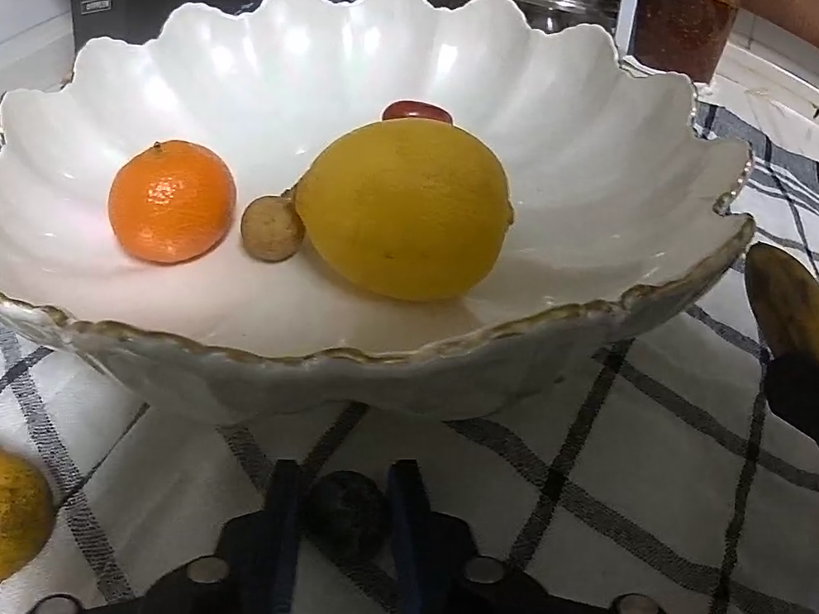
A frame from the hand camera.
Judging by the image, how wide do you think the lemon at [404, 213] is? 5.7 centimeters
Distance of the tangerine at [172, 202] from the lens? 15.8 centimeters
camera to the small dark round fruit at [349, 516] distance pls 11.2 centimeters
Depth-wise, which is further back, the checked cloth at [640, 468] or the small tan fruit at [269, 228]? the small tan fruit
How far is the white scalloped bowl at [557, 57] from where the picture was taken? 21.5 centimeters
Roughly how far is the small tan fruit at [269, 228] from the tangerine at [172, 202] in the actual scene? 3.4 centimeters
